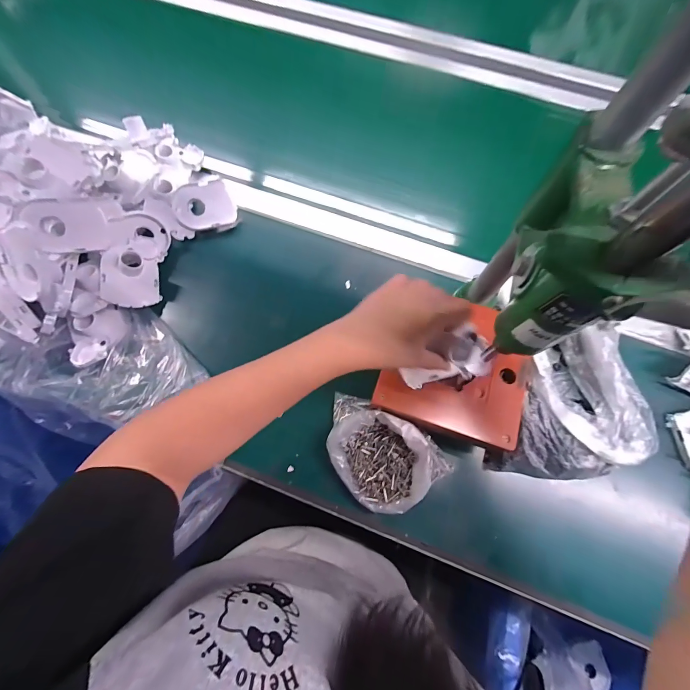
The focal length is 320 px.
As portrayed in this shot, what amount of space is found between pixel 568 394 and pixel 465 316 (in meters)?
0.230

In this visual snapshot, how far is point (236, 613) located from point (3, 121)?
76.1 centimetres

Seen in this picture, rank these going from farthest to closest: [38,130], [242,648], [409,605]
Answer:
[38,130], [409,605], [242,648]

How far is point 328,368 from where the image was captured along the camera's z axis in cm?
28.3

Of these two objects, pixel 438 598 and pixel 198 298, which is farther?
pixel 438 598

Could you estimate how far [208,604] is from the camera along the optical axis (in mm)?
227

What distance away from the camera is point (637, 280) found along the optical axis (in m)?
0.169

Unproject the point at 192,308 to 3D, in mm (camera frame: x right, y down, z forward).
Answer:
(-216, -52, 458)

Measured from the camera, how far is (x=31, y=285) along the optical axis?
38.2 cm

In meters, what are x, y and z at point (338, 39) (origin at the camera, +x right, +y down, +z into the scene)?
(-0.016, -0.718, 0.762)

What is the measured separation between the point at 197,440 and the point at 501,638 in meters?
0.510

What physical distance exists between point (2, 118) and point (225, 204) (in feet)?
1.267

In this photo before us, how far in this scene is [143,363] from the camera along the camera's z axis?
41.6 cm

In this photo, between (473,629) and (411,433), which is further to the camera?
(473,629)

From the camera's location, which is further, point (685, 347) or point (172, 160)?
point (172, 160)

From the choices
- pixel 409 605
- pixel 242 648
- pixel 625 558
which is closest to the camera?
pixel 242 648

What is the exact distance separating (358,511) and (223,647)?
18.5 cm

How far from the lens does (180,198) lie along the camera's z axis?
18.11 inches

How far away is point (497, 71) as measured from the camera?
2.272ft

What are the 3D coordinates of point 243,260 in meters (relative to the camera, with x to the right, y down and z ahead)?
(-0.154, -0.128, 0.490)

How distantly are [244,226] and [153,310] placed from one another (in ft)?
0.593

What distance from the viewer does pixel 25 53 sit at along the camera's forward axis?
0.953m

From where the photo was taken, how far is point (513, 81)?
65.1 centimetres
